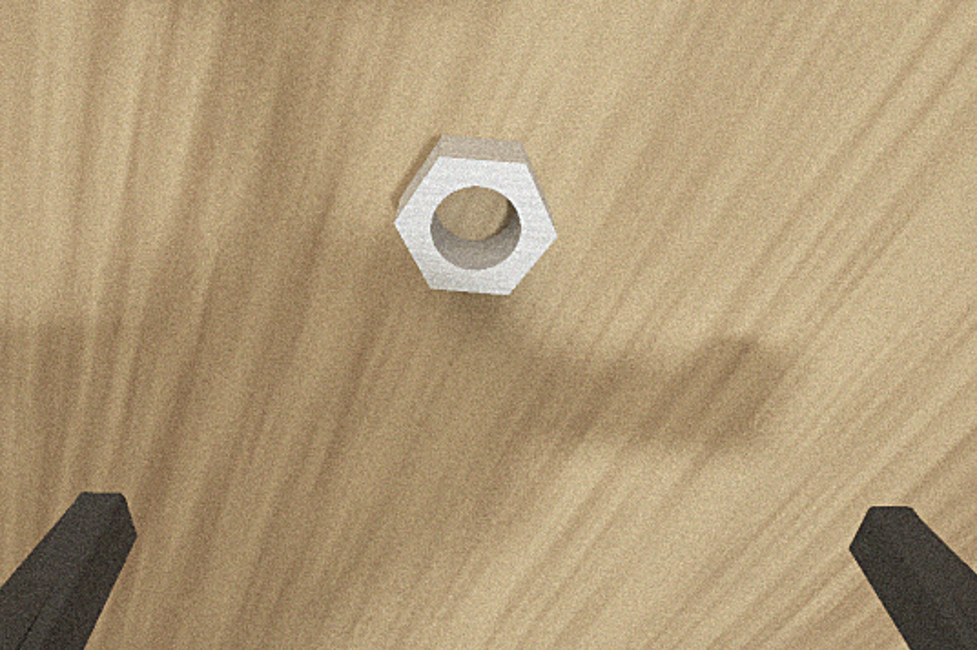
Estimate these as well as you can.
pixel x=190, y=8 left/right of gripper:
left
lateral correction for pixel x=963, y=528:
124 mm to the right
forward reach from fingertips to the nut at x=491, y=253:
48 mm
gripper lateral delta to pixel x=604, y=277:
25 mm to the right
pixel x=963, y=528 ahead of fingertips along the gripper's axis:
49 mm
tool tip to pixel x=604, y=277 along axis:
55 mm
